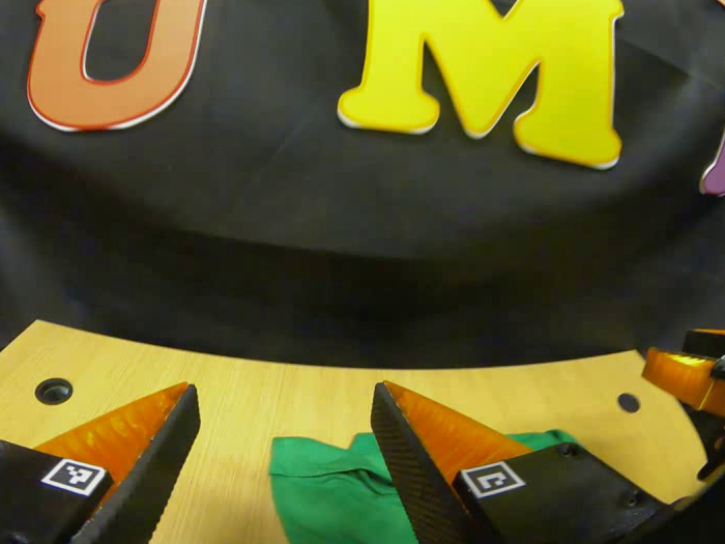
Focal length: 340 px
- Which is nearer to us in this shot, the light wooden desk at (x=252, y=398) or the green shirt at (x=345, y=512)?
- The green shirt
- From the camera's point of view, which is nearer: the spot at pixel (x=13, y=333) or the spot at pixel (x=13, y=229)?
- The spot at pixel (x=13, y=229)
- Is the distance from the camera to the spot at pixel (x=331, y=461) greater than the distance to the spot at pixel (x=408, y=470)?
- Yes
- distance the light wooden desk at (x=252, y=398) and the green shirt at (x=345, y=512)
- 0.184 metres
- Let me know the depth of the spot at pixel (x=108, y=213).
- 0.258 metres
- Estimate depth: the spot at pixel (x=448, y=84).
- 0.248 metres
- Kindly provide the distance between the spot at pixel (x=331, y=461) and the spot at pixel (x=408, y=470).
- 0.231 metres
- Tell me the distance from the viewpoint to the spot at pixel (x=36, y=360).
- 0.275 metres
